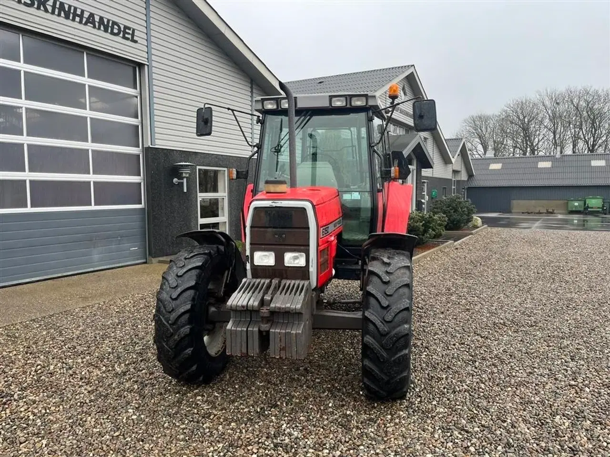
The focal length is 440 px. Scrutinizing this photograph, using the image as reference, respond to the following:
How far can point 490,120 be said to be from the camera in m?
48.9

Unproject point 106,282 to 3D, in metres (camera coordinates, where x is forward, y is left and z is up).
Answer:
(7.29, 3.28, -0.89)

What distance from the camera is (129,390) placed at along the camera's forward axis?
3510 millimetres

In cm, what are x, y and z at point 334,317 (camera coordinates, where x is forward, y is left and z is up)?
(334, -23, -68)

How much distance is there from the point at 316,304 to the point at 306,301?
514mm

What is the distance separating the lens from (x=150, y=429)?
2.96 metres

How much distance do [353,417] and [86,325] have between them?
3497 millimetres

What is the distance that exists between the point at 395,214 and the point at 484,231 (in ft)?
42.7

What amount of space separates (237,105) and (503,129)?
43329 mm

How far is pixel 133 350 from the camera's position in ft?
14.2

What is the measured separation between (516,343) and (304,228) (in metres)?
2.82

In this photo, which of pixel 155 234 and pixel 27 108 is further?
pixel 155 234

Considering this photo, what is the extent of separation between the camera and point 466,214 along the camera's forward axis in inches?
611

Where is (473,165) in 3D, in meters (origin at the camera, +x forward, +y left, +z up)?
(35.91, -13.73, 5.11)

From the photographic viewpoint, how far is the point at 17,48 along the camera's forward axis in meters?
6.80

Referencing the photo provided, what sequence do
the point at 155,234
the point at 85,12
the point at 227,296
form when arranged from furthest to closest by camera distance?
1. the point at 155,234
2. the point at 85,12
3. the point at 227,296

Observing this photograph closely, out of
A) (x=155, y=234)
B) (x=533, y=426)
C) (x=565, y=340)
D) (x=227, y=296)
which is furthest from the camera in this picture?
(x=155, y=234)

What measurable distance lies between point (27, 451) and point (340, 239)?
278 cm

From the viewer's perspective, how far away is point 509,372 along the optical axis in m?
3.85

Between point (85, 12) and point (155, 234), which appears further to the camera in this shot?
point (155, 234)

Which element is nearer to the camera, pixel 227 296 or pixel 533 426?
pixel 533 426

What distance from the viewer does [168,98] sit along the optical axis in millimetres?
9109

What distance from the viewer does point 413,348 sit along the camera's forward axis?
438 centimetres
